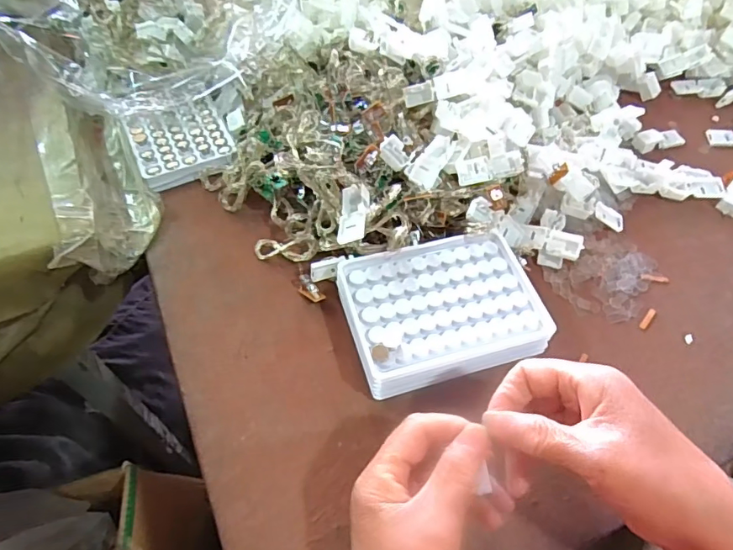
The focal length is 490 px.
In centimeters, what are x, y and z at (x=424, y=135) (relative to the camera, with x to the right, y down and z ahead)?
(5.0, -12.1, 43.2)

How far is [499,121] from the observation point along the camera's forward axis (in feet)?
1.41

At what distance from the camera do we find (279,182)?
40.5 centimetres

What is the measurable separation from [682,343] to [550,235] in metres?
0.13

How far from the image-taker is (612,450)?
22.3cm

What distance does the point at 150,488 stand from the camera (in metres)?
0.53

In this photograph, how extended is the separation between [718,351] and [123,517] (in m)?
0.55

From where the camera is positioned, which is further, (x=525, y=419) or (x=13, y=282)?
(x=13, y=282)

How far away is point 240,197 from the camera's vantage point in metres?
0.42

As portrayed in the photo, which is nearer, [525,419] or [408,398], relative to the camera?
[525,419]

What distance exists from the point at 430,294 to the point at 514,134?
0.17 m

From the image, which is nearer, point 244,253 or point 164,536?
point 244,253

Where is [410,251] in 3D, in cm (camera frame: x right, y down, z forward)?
(3.3, -1.8, 37.1)

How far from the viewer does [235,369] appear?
0.34 m

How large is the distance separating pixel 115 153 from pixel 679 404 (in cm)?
50.7

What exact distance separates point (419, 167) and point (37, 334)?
35.9 centimetres

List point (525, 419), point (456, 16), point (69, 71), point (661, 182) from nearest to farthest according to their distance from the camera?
1. point (525, 419)
2. point (69, 71)
3. point (661, 182)
4. point (456, 16)

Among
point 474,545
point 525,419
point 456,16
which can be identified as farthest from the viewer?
point 456,16

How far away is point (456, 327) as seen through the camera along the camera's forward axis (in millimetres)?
336

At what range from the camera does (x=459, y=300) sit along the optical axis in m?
0.35

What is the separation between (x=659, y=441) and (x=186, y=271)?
330 millimetres

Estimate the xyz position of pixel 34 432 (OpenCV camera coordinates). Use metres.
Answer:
(-0.465, 0.221, 0.694)

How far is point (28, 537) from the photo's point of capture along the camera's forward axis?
403mm
